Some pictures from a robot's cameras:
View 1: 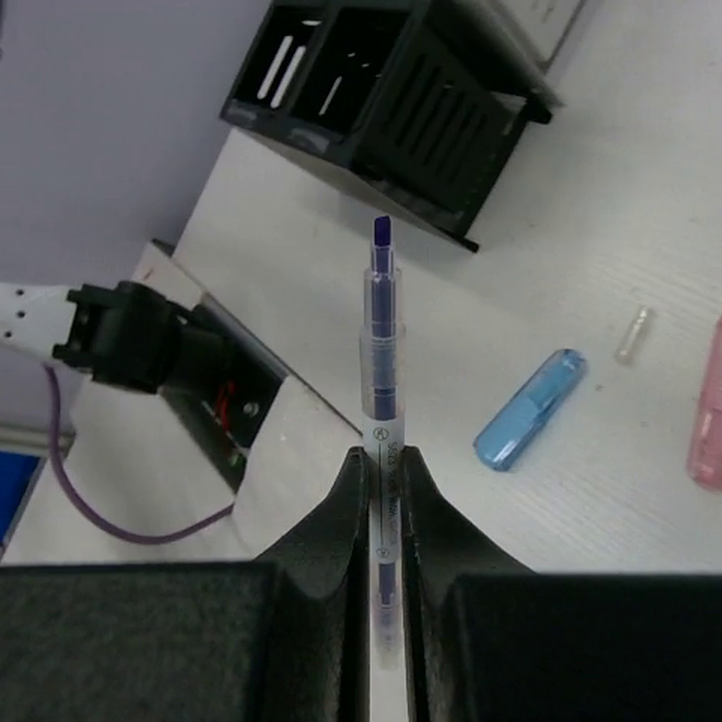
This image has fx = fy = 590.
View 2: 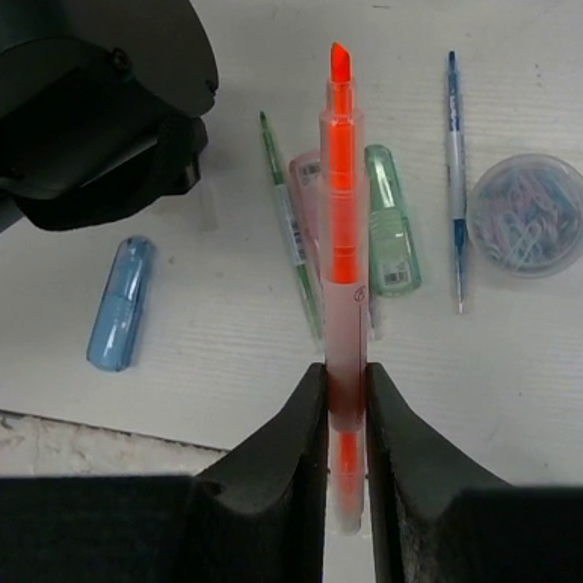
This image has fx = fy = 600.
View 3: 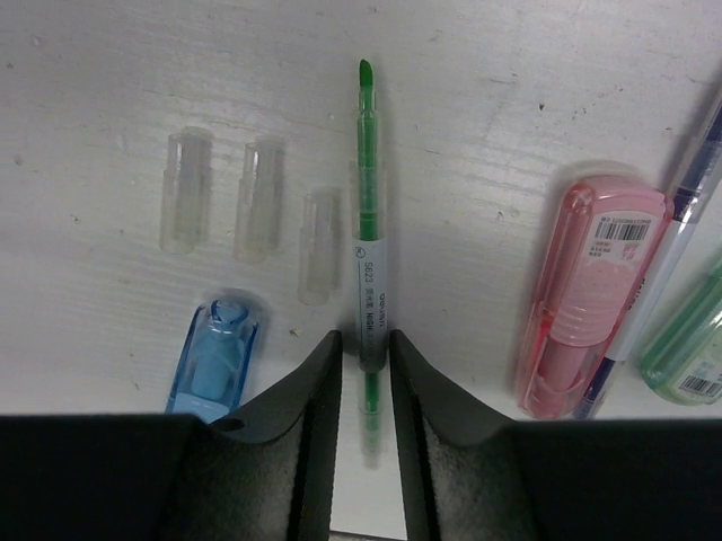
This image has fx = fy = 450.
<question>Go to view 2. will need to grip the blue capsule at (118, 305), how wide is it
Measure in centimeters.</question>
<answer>My estimate is 2.6 cm.</answer>
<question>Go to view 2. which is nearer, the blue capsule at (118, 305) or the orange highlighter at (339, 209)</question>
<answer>The orange highlighter, it seems.</answer>
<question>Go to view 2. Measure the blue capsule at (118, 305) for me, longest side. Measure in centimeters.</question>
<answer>Looks like 8.7 cm.</answer>
